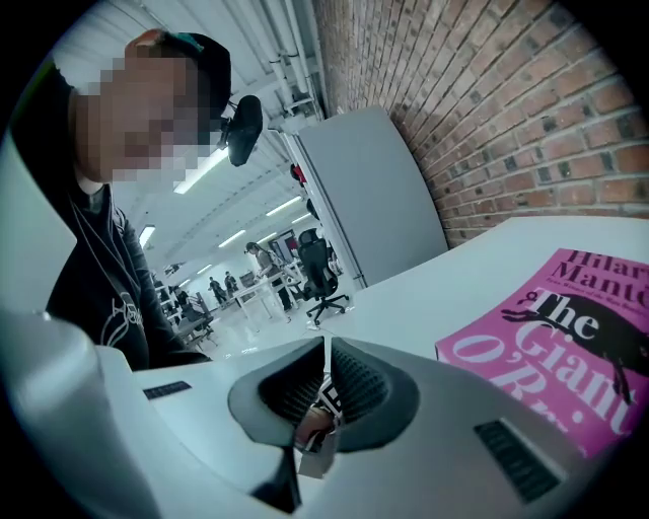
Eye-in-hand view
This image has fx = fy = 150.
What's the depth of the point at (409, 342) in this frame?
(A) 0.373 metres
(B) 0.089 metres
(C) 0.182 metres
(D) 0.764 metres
(C) 0.182 metres
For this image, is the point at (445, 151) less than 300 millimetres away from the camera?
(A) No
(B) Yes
(A) No
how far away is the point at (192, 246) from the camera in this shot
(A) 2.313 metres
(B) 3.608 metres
(B) 3.608 metres
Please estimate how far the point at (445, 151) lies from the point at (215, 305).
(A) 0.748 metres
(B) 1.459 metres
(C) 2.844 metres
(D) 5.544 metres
(D) 5.544 metres
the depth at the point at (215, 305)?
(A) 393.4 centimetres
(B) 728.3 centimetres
(A) 393.4 centimetres
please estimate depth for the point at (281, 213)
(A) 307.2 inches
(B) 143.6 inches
(B) 143.6 inches
